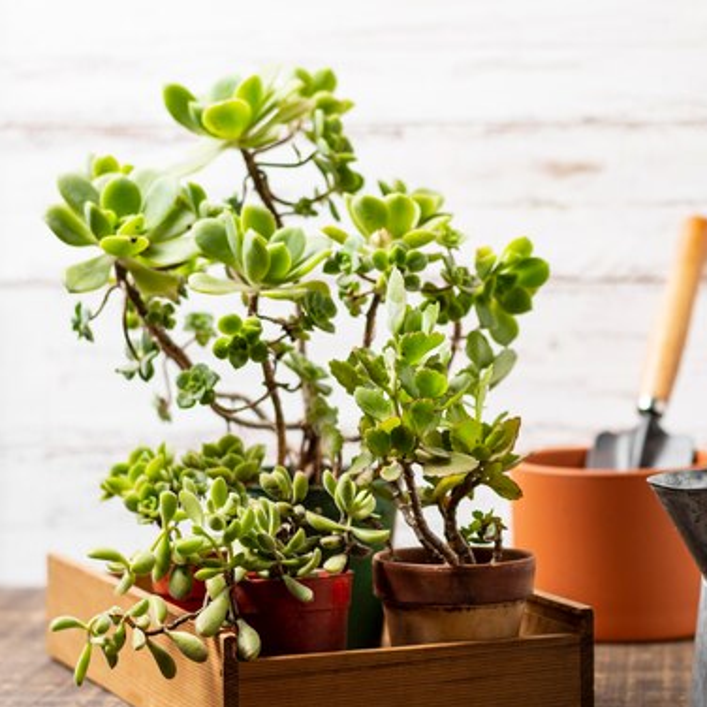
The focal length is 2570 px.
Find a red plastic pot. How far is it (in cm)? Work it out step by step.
Position in the image: (296, 613)
Edges: (239, 612), (346, 615)
Apparent size = √((346 - 239)² + (615 - 612)²) = 107 px
Physical size ≈ 5.9 cm
Distance from the camera = focal length · physical size / apparent size = 2570 · 5.9 / 107 = 141.7 cm
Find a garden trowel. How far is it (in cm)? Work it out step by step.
Position in the image: (662, 367)
Edges: (634, 467), (702, 219)
Apparent size = √((702 - 634)² + (467 - 219)²) = 257 px
Physical size ≈ 18.4 cm
Distance from the camera = focal length · physical size / apparent size = 2570 · 18.4 / 257 = 184.0 cm
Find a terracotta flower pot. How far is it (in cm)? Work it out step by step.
Position in the image: (606, 544)
Edges: (525, 459), (691, 634)
Apparent size = √((691 - 525)² + (634 - 459)²) = 241 px
Physical size ≈ 15.9 cm
Distance from the camera = focal length · physical size / apparent size = 2570 · 15.9 / 241 = 169.6 cm
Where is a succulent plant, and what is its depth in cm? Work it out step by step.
Position in the image: (277, 352)
Edges: (249, 657), (294, 70)
Apparent size = √((294 - 249)² + (657 - 70)²) = 589 px
Physical size ≈ 33.4 cm
Distance from the camera = focal length · physical size / apparent size = 2570 · 33.4 / 589 = 145.7 cm
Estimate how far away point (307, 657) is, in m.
1.391
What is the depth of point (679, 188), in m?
1.967
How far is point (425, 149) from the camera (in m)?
1.984
